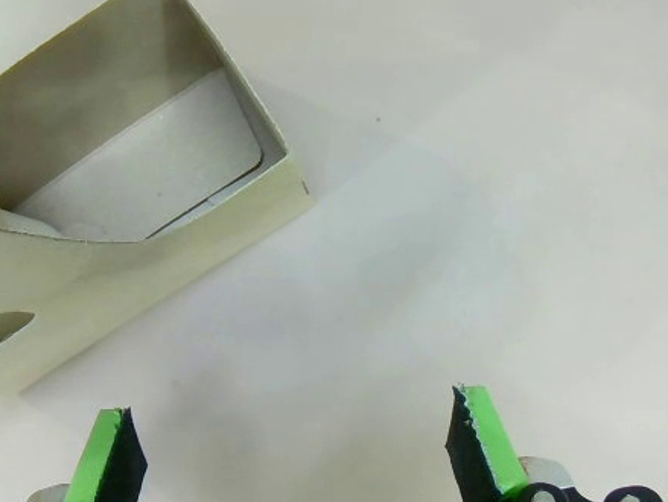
How far are the spot at pixel 203,9 and the spot at pixel 621,35 from each other? Give it in inches.

about 8.6 inches

I want to know how far the spot at pixel 539,37 is from the camera. Give it in inches.

about 9.8 inches

How long would a straight line from the spot at pixel 166,317 to the spot at pixel 353,222 be? Give it in inches.

about 3.7 inches

How far does the spot at pixel 353,222 lie from the point of view of this shot? Give it in inches.

about 9.5 inches

